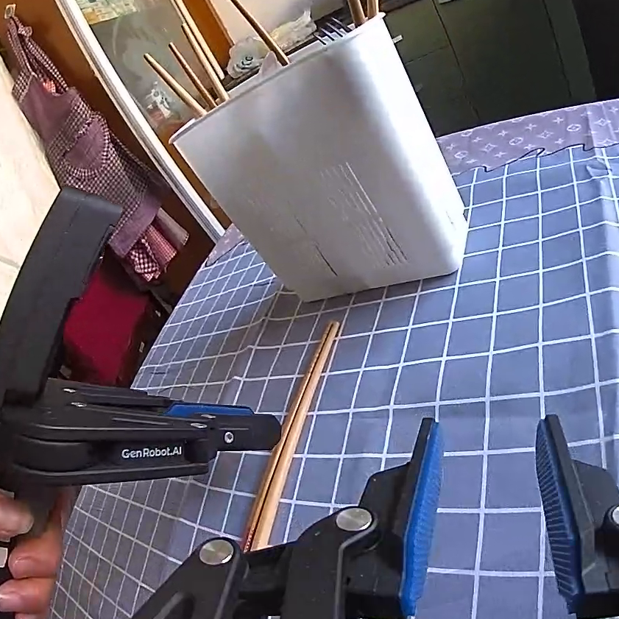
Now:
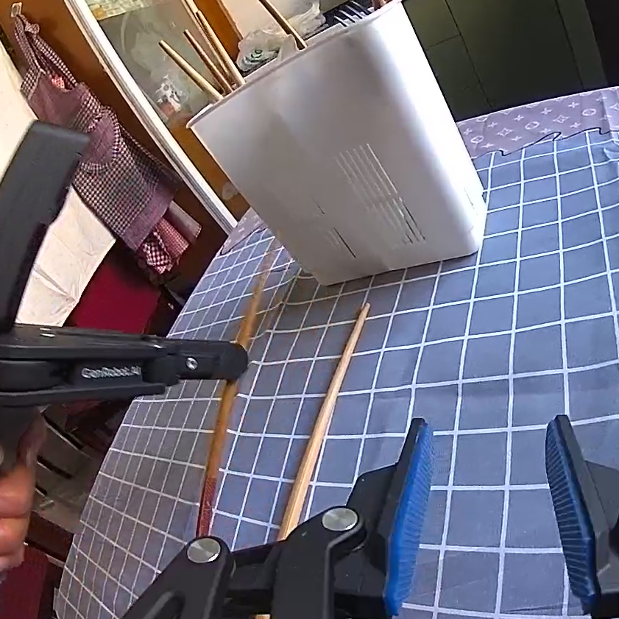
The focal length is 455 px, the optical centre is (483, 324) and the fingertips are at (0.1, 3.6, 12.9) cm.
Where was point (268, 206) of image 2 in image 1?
[249, 222]
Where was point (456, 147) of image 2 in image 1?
[436, 166]
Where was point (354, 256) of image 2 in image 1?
[335, 274]
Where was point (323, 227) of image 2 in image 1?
[304, 244]
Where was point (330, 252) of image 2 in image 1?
[311, 269]
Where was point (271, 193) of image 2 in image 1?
[252, 209]
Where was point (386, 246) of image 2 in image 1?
[367, 265]
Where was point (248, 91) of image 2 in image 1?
[229, 108]
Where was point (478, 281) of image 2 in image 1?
[457, 301]
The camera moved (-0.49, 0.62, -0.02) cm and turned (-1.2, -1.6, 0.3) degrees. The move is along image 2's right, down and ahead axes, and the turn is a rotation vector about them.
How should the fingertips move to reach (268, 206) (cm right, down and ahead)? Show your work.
Match in image 1: (249, 222)
Lens distortion: too large to triangulate
Depth: about 26.0 cm
Right of the camera: about -13.7 cm
Down from the camera: about -7.6 cm
From the fingertips = (right, down, depth) - fingertips = (-13.7, -7.6, 26.0) - (0.1, 3.6, 12.9) = (-13.8, -11.2, 13.1) cm
If I closed now, would that point be between the fingertips? no
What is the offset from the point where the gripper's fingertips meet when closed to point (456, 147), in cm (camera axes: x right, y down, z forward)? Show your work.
Match in image 1: (436, 166)
Lens distortion: small
Corrected for the turn = (436, 166) rotated by (1.2, 1.6, -0.3) degrees = (448, 156)
Parallax in y = 156 - 147 = 9 px, too small to triangulate
Depth: about 25.2 cm
Right of the camera: about -1.6 cm
Down from the camera: about -10.4 cm
From the fingertips = (right, down, depth) - fingertips = (-1.6, -10.4, 25.2) - (0.1, 3.6, 12.9) = (-1.7, -14.0, 12.3) cm
If I closed now, would that point be between the fingertips? no
